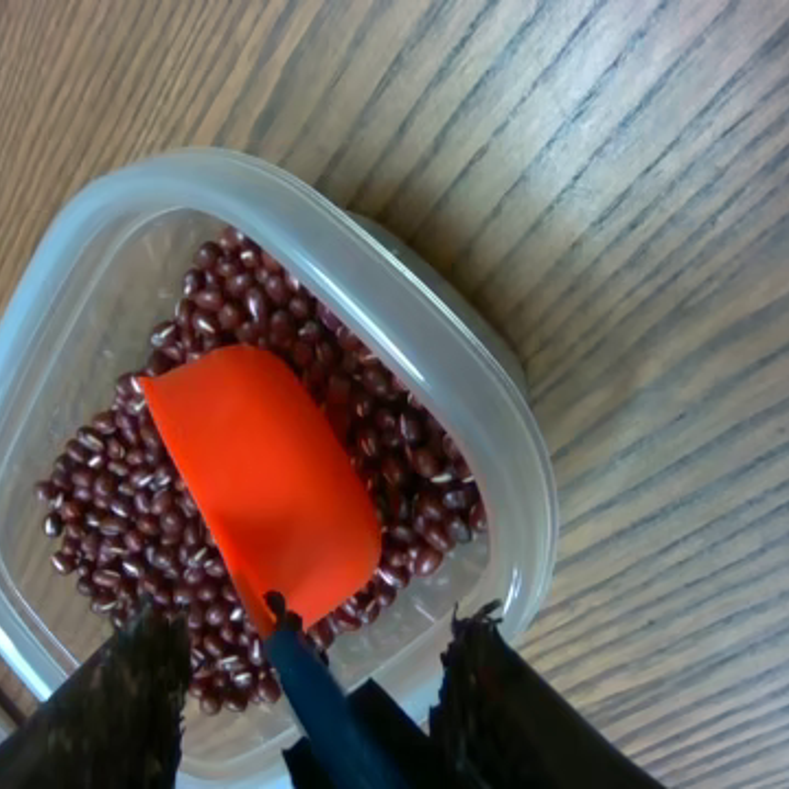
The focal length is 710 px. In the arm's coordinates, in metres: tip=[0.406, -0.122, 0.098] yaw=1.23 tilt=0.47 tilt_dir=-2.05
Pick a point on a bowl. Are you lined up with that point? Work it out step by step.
Bowl: at (97, 288)
Going straight down, the gripper lands at: (470, 447)
Offset right in the image ≈ -0.073 m
Offset up in the image ≈ 0.033 m
Image right, in the arm's axes = (cos(yaw), sin(yaw)) = (cos(1.23), sin(1.23)) = (0.334, 0.942)
Image up, in the arm's axes = (-sin(yaw), cos(yaw)) = (-0.942, 0.334)
Move = offset right · image right + offset up · image up = -0.073 · (0.334, 0.942) + 0.033 · (-0.942, 0.334) = (-0.055, -0.058) m
New position = tip + move = (0.406, -0.122) + (-0.055, -0.058) = (0.351, -0.180) m
Length of the move = √((-0.055)² + (-0.058)²) = 0.080 m
Lined up (within 0.02 m)? 0.080 ≥ 0.02, so no
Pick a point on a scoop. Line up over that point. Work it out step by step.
Scoop: at (257, 456)
Going straight down, the gripper lands at: (470, 447)
Offset right in the image ≈ -0.036 m
Offset up in the image ≈ 0.001 m
Image right, in the arm's axes = (cos(yaw), sin(yaw)) = (cos(1.23), sin(1.23)) = (0.334, 0.942)
Image up, in the arm's axes = (-sin(yaw), cos(yaw)) = (-0.942, 0.334)
Move = offset right · image right + offset up · image up = -0.036 · (0.334, 0.942) + 0.001 · (-0.942, 0.334) = (-0.013, -0.034) m
New position = tip + move = (0.406, -0.122) + (-0.013, -0.034) = (0.393, -0.156) m
Length of the move = √((-0.013)² + (-0.034)²) = 0.036 m
Already lined up (within 0.02 m)? 0.036 ≥ 0.02, so no
